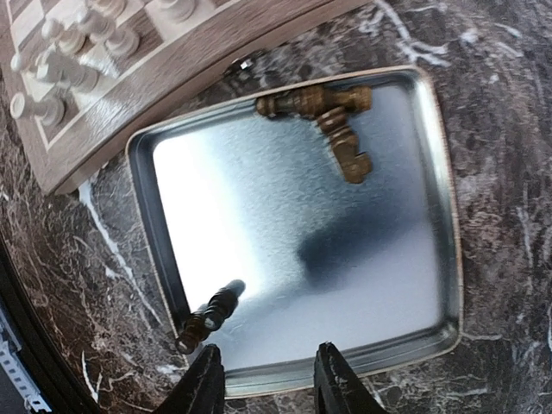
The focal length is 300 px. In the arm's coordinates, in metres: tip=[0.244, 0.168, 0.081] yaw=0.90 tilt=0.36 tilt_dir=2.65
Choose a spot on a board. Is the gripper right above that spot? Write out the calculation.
Board: at (181, 58)
Where the gripper would land: (277, 288)
Error right in the picture ≈ -0.046 m
Error up in the picture ≈ 0.122 m
Picture right, in the arm's axes = (cos(yaw), sin(yaw)) = (cos(0.90), sin(0.90)) = (0.622, 0.783)
Picture up, in the arm's axes = (-sin(yaw), cos(yaw)) = (-0.783, 0.622)
Move = error right * picture right + error up * picture up = -0.046 * (0.622, 0.783) + 0.122 * (-0.783, 0.622) = (-0.124, 0.040) m
Goal = tip + move = (0.244, 0.168) + (-0.124, 0.040) = (0.120, 0.208) m
Distance to move = sqrt((-0.124)^2 + 0.040^2) = 0.130 m
Lined up (within 0.02 m)? 0.130 >= 0.02, so no
